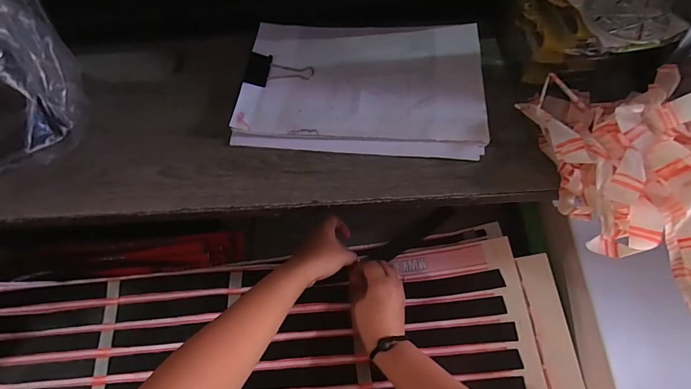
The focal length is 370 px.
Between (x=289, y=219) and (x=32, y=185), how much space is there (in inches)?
13.48

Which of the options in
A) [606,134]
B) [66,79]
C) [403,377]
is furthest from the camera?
[403,377]

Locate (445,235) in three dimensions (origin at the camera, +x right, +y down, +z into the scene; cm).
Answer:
(15.6, 6.5, 57.0)

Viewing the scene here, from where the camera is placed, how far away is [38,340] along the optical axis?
1.761 feet

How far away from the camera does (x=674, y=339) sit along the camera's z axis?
0.41 metres

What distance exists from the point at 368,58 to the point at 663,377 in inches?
18.31

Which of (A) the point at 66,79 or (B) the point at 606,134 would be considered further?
(A) the point at 66,79

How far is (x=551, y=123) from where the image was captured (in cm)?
27.6

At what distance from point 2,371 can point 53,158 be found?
0.42 meters

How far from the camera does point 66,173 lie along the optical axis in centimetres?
32.2

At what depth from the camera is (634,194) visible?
240mm

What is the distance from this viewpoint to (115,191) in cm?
31.4

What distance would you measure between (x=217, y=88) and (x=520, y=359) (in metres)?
0.48

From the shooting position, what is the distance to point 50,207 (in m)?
0.30

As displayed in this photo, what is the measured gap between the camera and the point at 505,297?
495 millimetres

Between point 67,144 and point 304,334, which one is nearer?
point 67,144

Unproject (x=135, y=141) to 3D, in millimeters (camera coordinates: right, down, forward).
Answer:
(-191, -48, 339)

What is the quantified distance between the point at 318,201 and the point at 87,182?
20.3 centimetres

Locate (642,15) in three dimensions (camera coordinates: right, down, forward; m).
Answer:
(0.235, -0.142, 0.295)

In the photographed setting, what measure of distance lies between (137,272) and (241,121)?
37.2 centimetres

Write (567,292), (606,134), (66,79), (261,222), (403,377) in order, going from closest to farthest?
(606,134) < (66,79) < (403,377) < (567,292) < (261,222)

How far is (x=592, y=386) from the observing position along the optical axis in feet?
1.41
